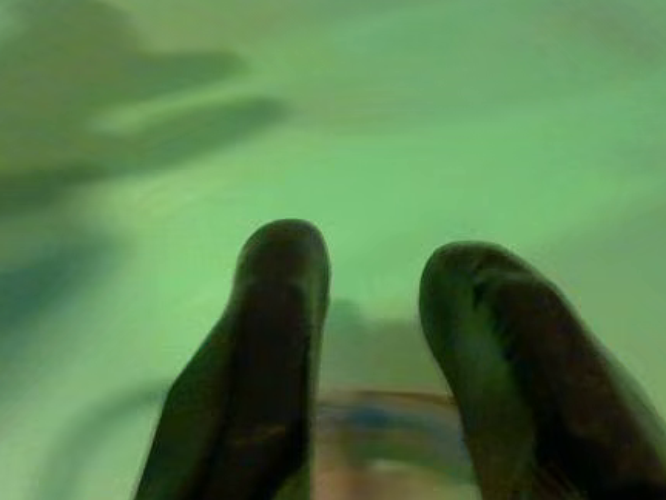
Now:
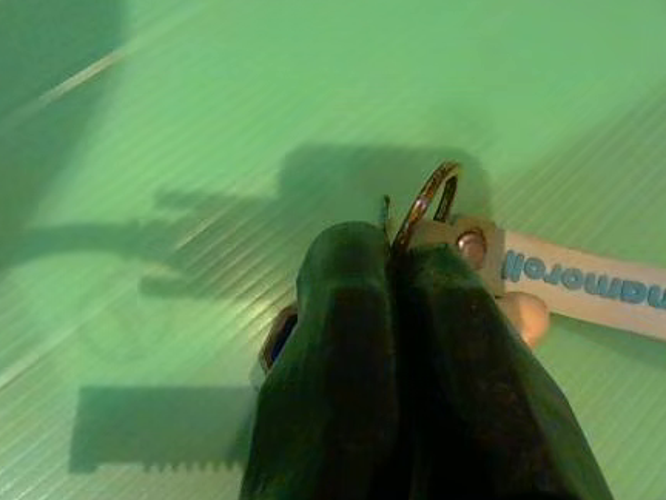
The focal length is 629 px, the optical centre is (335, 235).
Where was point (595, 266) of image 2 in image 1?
moved
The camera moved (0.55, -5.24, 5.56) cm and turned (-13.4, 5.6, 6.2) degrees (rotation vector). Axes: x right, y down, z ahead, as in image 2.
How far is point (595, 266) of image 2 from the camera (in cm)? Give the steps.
Same point in image 1: it moved, so can't triangulate
Estimated depth ~ 12.3 cm
